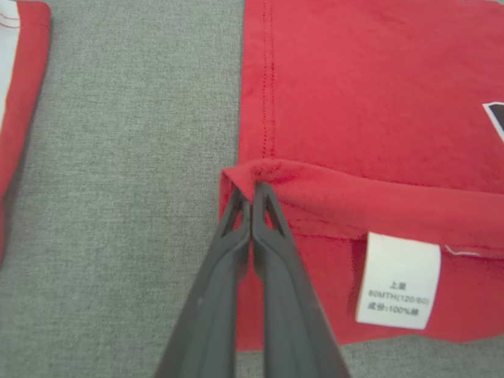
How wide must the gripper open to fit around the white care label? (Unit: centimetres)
2.5 centimetres or so.

